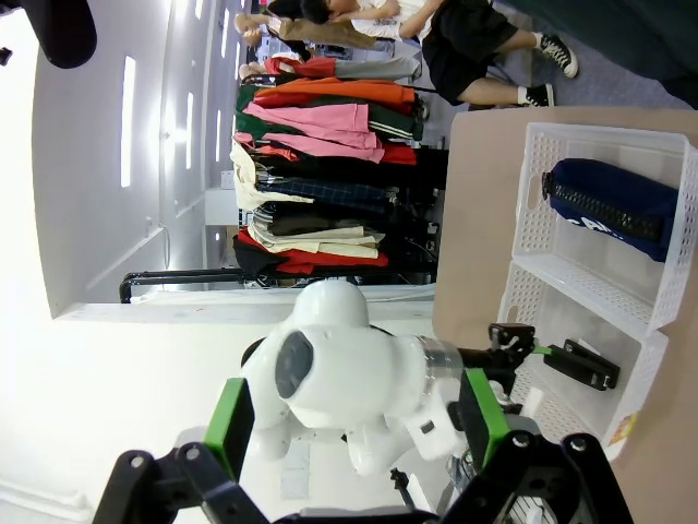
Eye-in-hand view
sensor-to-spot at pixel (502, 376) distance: 1.3 feet
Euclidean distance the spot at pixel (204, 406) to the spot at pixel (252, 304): 2.2 feet
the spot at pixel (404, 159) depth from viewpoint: 6.1 feet
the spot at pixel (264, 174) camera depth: 6.1 feet
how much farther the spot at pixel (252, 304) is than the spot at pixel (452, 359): 6.2 feet
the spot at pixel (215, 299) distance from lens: 7.6 feet
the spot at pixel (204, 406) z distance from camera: 6.6 feet
